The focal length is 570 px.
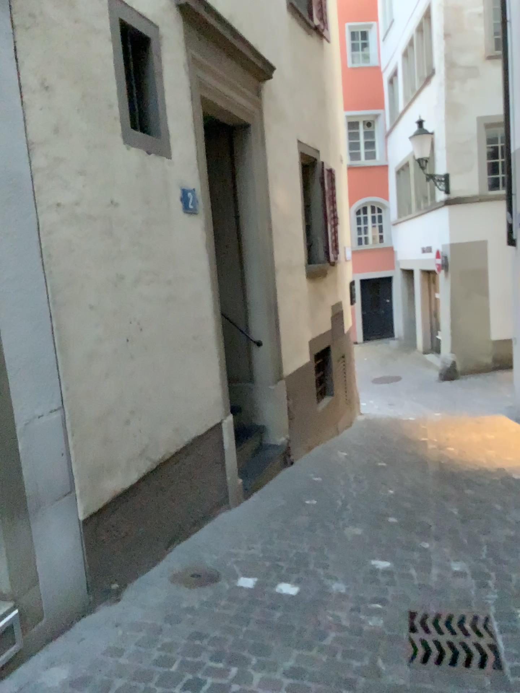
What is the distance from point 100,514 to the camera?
2.79 metres

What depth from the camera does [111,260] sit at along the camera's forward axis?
2941 millimetres

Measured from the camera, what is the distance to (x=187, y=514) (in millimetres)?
3627

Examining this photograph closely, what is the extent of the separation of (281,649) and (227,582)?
678 mm

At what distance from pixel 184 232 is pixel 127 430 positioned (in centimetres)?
136

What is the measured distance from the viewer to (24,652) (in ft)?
7.58

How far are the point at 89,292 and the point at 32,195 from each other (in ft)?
1.78

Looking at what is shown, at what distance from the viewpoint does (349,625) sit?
2.62 metres

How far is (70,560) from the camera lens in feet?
8.40

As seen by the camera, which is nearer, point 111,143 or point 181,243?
point 111,143

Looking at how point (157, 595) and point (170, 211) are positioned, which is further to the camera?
point (170, 211)

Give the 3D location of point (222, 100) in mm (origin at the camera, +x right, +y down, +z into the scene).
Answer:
(-289, -1878, 4512)

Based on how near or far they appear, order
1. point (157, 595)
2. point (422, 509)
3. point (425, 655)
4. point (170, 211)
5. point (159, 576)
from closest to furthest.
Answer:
point (425, 655)
point (157, 595)
point (159, 576)
point (170, 211)
point (422, 509)

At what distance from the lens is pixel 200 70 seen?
13.5 ft

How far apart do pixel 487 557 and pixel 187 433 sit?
1.93 m

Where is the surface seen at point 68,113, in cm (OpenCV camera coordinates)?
(-89, -105, 268)

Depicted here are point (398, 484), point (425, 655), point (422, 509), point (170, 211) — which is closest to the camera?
point (425, 655)

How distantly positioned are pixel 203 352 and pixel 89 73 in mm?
1793

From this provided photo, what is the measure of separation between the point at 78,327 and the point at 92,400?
0.36 m

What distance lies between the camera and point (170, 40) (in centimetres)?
372

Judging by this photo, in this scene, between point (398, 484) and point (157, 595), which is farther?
point (398, 484)

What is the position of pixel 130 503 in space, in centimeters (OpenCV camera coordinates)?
(-68, 87, 304)

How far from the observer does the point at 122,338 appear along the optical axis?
300 centimetres
